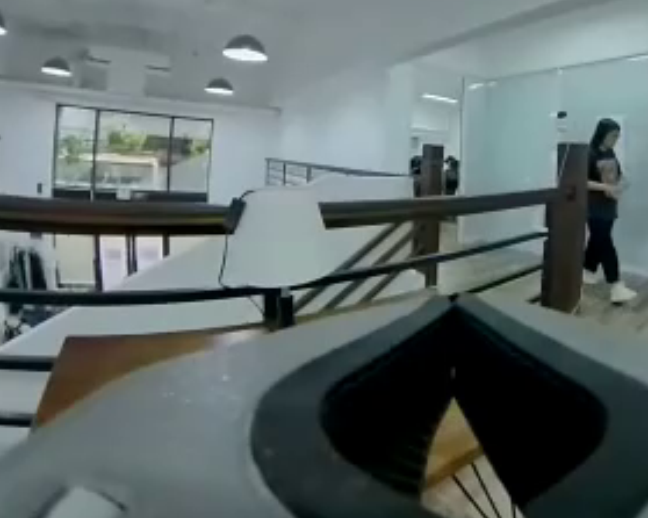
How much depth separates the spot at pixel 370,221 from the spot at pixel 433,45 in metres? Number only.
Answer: 1.31
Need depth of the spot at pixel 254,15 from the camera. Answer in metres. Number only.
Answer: 4.91
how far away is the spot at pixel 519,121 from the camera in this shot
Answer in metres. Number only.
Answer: 3.72
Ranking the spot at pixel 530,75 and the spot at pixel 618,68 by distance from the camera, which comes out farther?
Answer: spot at pixel 530,75
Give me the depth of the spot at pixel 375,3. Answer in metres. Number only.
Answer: 3.11
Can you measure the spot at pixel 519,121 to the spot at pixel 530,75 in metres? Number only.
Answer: 0.64
